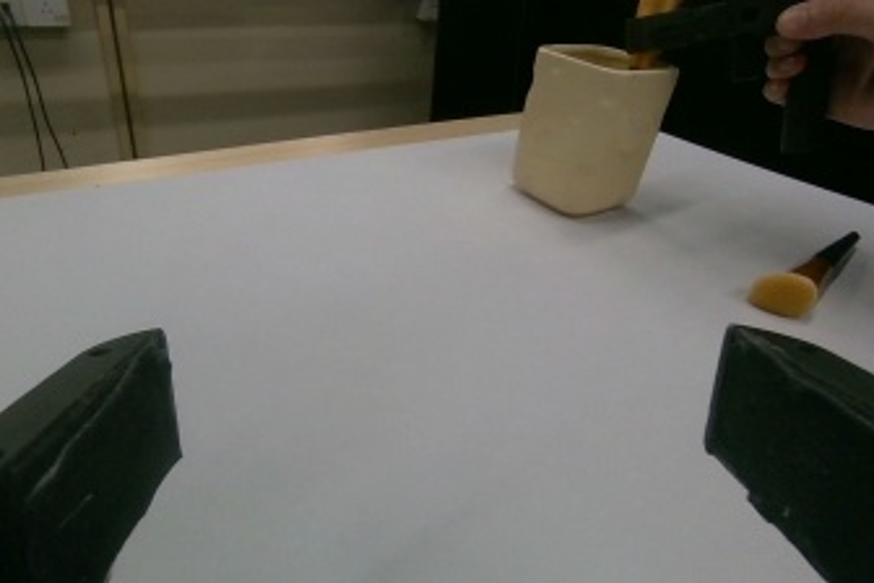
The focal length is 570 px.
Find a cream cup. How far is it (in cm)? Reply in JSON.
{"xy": [591, 134], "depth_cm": 39.5}
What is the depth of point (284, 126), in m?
1.672
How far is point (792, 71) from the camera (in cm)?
37.3
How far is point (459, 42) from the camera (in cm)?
140.7
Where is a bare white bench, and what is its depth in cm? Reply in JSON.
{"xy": [355, 313], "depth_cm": 30.4}
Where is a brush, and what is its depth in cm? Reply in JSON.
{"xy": [805, 277], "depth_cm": 34.1}
